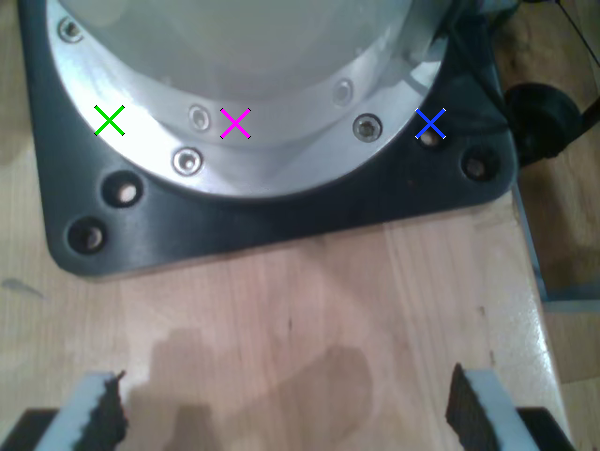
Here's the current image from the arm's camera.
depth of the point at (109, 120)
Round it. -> 0.17 m
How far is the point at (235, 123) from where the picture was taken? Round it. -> 0.16 m
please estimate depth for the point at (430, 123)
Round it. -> 0.18 m
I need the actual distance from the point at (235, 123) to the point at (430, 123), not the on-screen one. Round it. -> 0.06 m
